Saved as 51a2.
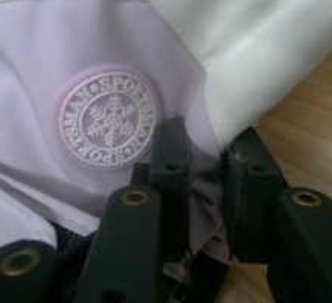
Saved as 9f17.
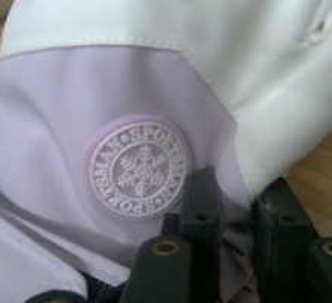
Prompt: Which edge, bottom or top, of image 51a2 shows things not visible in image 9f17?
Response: bottom

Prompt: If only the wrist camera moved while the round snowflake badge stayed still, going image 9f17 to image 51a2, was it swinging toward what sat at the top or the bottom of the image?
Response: the bottom

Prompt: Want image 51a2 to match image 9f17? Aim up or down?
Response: up

